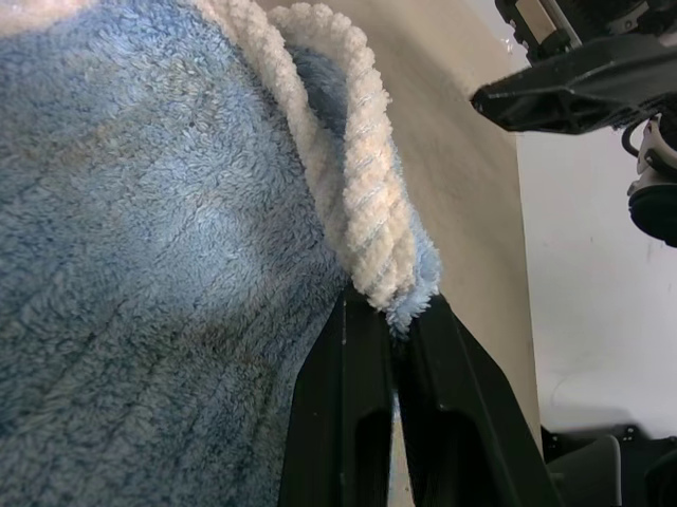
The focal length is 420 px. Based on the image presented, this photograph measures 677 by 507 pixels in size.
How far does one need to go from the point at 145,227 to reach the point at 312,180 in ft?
0.12

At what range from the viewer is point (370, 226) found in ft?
0.24

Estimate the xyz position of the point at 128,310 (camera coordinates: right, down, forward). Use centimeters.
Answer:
(-3.9, 1.0, 7.7)

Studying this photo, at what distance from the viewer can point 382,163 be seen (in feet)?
0.25

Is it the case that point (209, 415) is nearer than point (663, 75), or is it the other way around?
point (209, 415)

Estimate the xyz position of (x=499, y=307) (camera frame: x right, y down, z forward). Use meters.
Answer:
(0.099, 0.032, 0.256)

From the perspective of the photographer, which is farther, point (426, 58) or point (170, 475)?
point (426, 58)

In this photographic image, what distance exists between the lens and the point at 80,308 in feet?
0.24

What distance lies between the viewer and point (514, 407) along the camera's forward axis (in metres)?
0.06

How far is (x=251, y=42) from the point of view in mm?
104

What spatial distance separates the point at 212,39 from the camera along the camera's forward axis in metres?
0.10

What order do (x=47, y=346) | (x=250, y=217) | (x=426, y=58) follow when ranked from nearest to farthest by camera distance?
(x=47, y=346)
(x=250, y=217)
(x=426, y=58)

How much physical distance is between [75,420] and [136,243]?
3.3cm

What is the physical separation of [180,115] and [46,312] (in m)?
0.05

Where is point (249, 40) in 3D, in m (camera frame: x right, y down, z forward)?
(-0.022, -0.054, 0.104)

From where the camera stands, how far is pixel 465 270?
248mm

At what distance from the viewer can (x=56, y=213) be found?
76 millimetres

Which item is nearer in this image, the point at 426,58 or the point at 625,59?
the point at 625,59

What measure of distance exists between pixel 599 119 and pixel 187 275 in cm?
11.6

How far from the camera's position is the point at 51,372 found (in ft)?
0.22

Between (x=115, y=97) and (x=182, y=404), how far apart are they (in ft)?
0.21

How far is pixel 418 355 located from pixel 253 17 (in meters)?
0.09

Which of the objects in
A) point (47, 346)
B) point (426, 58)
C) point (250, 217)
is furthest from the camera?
point (426, 58)
